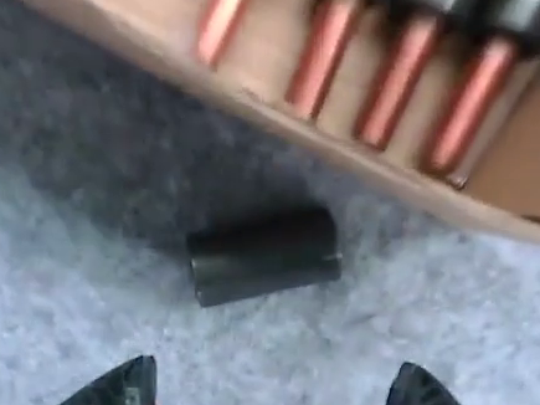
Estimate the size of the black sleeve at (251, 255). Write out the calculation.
Real span: about 3.4 cm
Edge pixels: (191, 268), (336, 237)
Apparent span = sqrt((336 - 191)^2 + (268 - 237)^2) = 148 px
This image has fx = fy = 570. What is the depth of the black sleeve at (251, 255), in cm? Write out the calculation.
Distance from the camera = focal length * real span / apparent span = 570 * 3.4 / 148 = 13.1 cm
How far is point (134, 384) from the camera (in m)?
0.108
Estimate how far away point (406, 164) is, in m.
0.141
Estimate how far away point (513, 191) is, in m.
0.122
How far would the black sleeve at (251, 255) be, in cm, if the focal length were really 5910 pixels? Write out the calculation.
Distance from the camera = focal length * real span / apparent span = 5910 * 3.4 / 148 = 135.8 cm
